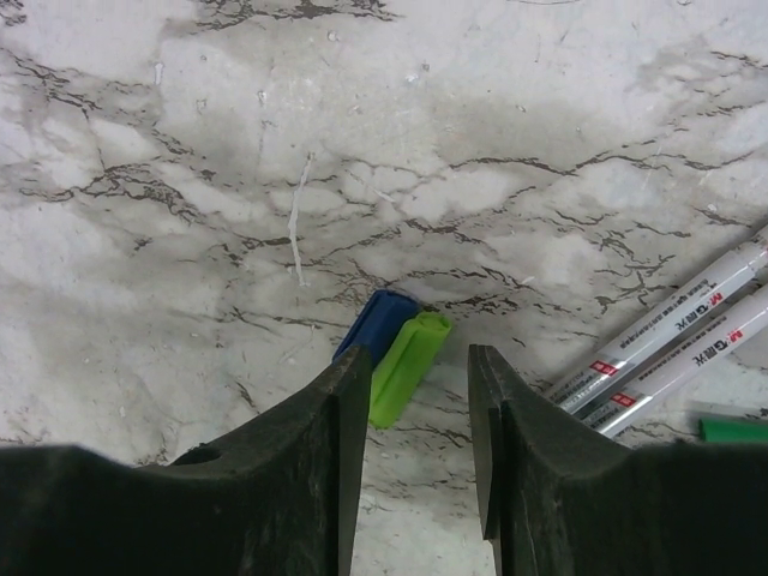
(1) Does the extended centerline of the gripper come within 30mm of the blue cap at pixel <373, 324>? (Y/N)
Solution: Y
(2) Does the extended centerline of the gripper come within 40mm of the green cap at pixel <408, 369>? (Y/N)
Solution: Y
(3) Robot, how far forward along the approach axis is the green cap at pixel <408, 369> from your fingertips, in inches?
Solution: 0.2
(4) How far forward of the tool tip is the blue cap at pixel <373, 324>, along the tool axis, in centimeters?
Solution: 1.5
